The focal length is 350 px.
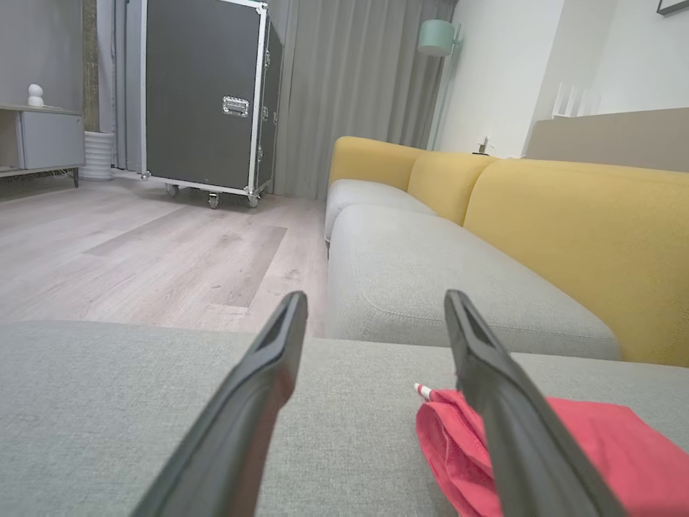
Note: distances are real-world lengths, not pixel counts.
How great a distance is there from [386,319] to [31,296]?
114.3 cm

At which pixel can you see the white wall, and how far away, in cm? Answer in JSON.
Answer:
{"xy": [509, 72], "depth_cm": 204.7}

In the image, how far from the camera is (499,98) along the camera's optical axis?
211.0 centimetres

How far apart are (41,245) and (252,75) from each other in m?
1.532

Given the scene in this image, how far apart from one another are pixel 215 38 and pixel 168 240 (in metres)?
1.342

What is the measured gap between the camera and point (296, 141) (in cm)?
352.1

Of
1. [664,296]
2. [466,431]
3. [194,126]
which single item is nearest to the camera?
[466,431]

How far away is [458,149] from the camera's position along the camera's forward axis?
2.707 metres

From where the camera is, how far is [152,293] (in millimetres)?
1235

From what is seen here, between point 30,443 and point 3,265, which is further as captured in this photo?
point 3,265

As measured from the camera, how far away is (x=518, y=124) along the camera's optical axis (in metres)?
1.852

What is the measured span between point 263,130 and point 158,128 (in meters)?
0.671

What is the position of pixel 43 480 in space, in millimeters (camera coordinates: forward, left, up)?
(200, 174, -128)

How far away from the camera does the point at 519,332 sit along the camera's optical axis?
23.96 inches

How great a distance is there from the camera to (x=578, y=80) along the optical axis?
1.674 m

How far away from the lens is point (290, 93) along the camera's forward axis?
3402 mm

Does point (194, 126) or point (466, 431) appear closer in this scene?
point (466, 431)

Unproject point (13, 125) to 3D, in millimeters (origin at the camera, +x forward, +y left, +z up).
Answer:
(1957, 1772, 713)
